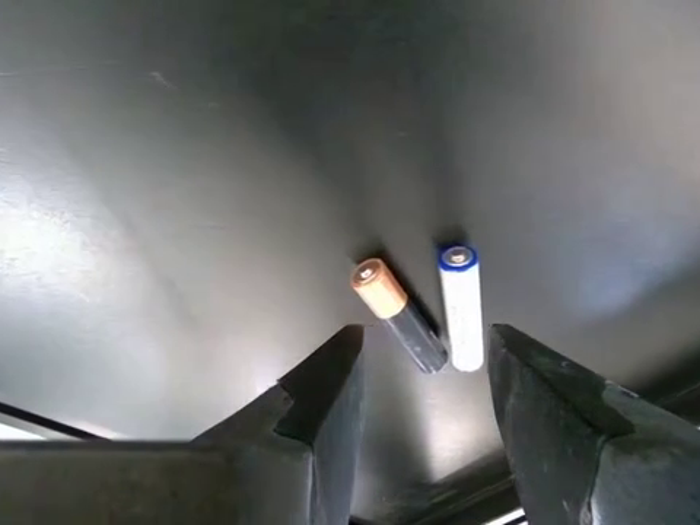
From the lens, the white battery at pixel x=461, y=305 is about 5.0in away.
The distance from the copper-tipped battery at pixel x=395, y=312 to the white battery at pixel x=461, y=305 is 0.7in.
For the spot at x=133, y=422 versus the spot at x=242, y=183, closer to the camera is the spot at x=242, y=183.
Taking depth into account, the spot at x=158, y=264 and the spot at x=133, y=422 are 3.0in apart.
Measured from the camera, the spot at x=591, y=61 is 3.8in away.
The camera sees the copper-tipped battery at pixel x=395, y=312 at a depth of 5.0in.
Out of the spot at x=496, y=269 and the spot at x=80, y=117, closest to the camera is the spot at x=80, y=117.
